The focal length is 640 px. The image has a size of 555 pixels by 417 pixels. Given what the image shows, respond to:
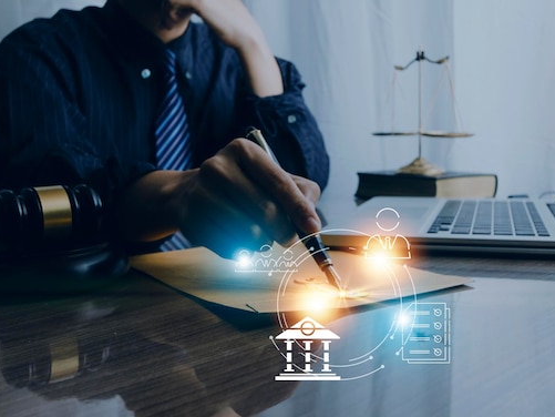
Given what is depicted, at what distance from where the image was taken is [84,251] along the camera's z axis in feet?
1.39

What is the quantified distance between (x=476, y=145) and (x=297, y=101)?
0.38 metres

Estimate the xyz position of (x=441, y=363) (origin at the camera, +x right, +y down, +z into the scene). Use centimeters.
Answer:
(7, 7, 27)

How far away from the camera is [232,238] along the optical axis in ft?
1.45

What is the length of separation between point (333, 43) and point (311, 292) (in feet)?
2.79

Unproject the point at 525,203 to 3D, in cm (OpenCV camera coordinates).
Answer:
(30, -1, 76)

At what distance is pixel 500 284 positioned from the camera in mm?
422

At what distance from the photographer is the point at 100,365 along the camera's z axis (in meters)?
0.29

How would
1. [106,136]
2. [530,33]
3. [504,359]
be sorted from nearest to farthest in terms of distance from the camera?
[504,359] < [106,136] < [530,33]

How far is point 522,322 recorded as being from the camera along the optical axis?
1.10 feet

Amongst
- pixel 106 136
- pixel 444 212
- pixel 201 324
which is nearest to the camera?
pixel 201 324

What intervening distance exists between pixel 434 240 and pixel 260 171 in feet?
0.63

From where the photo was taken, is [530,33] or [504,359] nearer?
[504,359]

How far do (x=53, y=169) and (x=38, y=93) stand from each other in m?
0.14

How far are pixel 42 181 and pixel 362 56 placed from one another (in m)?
0.71

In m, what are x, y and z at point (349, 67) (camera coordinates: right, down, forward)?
(0.13, -0.26, 1.15)

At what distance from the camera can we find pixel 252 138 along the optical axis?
1.51 ft

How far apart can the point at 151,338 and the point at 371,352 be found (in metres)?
0.11

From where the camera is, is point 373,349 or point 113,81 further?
point 113,81

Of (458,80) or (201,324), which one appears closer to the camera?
(201,324)

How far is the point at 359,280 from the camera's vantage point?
413mm

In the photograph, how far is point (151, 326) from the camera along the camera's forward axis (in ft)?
1.12

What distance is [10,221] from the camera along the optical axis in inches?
16.1
